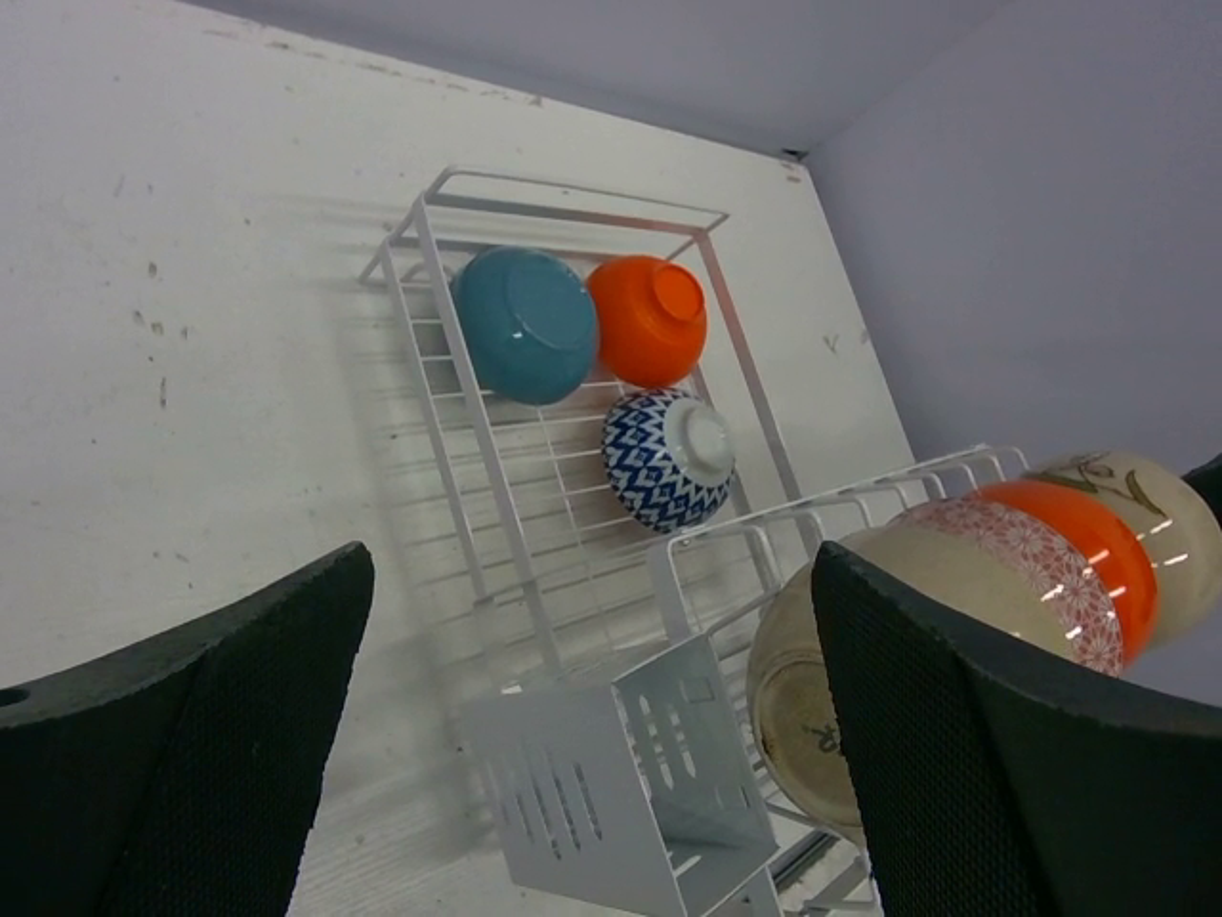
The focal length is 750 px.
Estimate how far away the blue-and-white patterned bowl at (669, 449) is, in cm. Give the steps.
True size ≈ 9.5 cm
Opposite edges: (607, 476), (730, 440)
Apparent size = √((730 − 607)² + (476 − 440)²) = 128 px
Distance = focal length × true size / apparent size = 750 × 9.5 / 128 = 55.7 cm
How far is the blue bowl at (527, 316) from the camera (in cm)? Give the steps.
True size ≈ 10.7 cm
Opposite edges: (506, 248), (554, 401)
Apparent size = √((554 − 506)² + (401 − 248)²) = 160 px
Distance = focal length × true size / apparent size = 750 × 10.7 / 160 = 50.2 cm
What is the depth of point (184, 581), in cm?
39.5
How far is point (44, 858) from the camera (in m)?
0.067
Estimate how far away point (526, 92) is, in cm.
69.1
